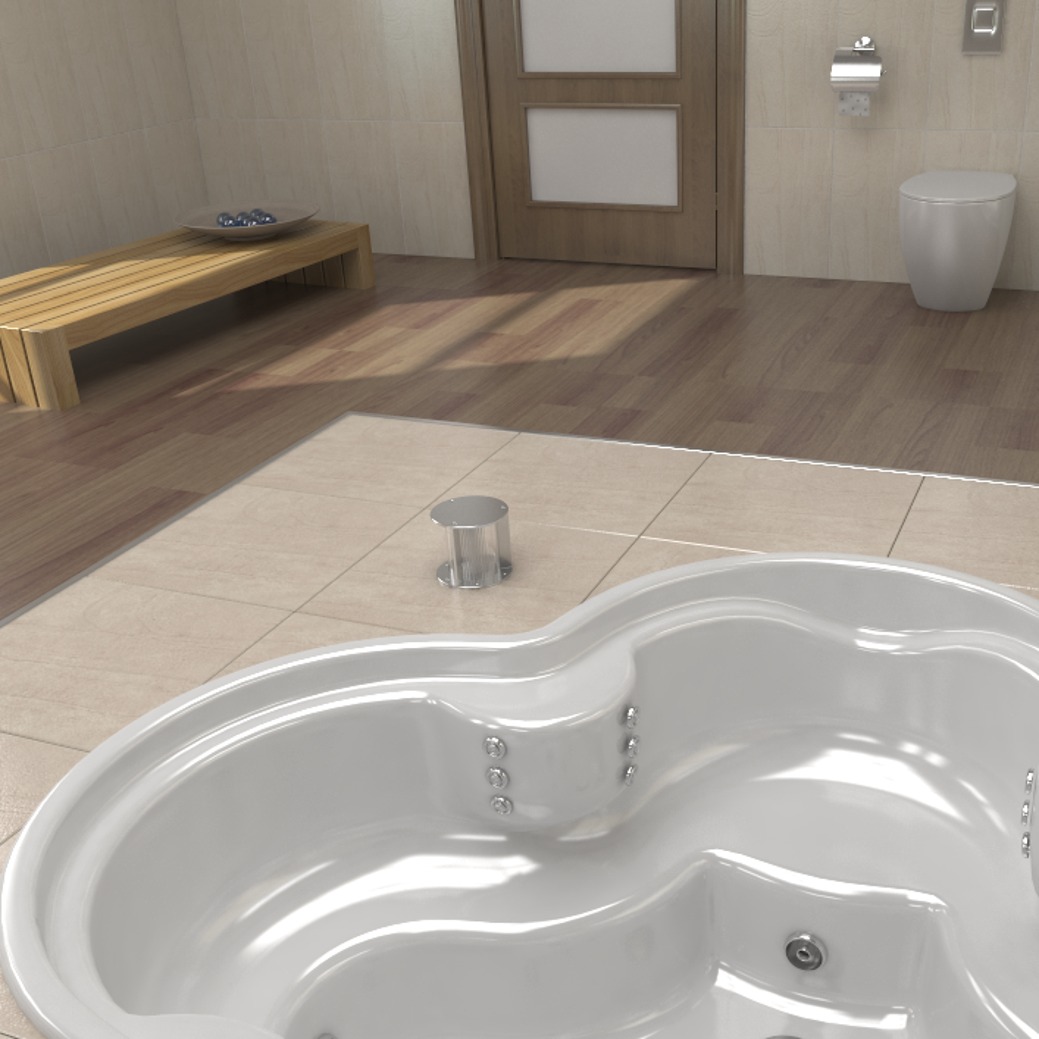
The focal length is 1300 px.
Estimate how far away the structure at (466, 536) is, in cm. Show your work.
Opposite edges: (471, 495), (471, 588)
Real span ≈ 18.0 cm
Span in pixels = 588 - 495 = 93 px
Depth = focal length · real span / span in pixels = 1300 · 18.0 / 93 = 251.6 cm
